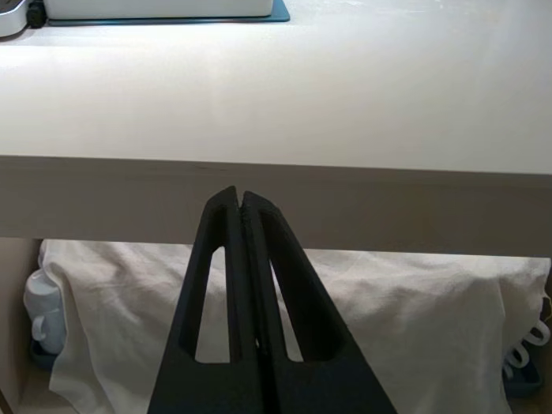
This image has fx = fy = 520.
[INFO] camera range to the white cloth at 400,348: 75.6 cm.
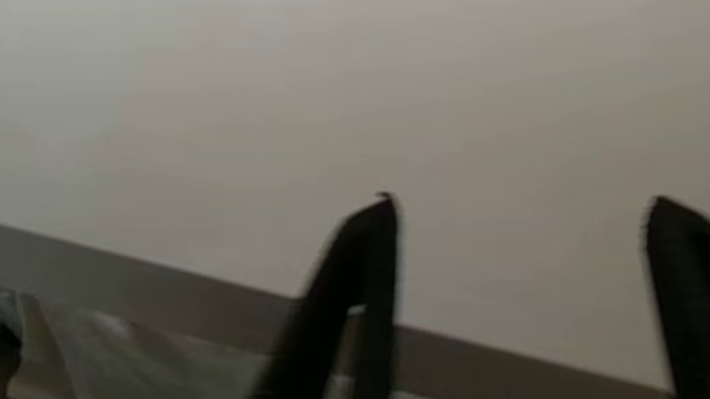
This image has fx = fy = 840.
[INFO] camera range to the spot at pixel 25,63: 50.7 cm.
